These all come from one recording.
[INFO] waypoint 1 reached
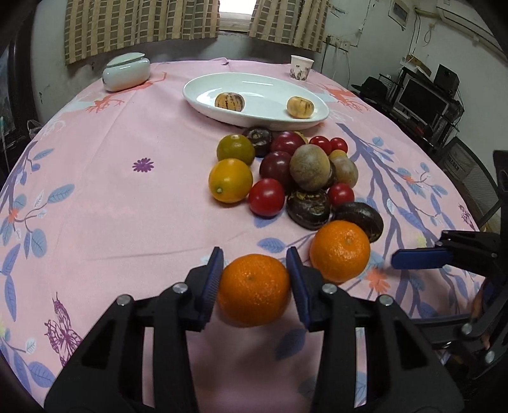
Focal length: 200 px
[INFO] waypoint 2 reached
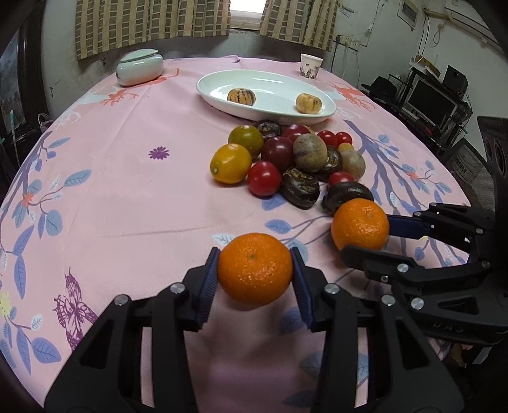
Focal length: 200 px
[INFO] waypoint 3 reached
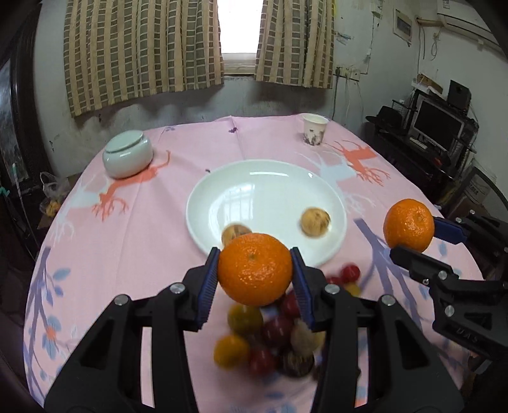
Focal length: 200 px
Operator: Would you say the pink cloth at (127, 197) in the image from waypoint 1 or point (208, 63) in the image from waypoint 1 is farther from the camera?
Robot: point (208, 63) in the image from waypoint 1
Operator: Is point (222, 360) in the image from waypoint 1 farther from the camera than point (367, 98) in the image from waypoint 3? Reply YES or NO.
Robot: NO
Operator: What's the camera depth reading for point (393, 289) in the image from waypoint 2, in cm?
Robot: 8.0
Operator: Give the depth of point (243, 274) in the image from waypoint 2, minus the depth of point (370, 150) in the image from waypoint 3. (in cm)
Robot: -42.5
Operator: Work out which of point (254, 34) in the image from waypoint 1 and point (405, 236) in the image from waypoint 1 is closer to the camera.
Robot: point (405, 236) in the image from waypoint 1
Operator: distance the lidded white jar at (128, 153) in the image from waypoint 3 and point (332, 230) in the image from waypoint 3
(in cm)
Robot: 44.6
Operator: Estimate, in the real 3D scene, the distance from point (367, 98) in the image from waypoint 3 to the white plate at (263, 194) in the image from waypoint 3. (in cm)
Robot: 136.0
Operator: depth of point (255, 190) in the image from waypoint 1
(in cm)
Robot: 15.7
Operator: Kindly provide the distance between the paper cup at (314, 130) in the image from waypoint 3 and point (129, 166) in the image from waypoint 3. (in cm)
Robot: 47.9
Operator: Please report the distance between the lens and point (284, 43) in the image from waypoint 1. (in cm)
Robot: 79.5
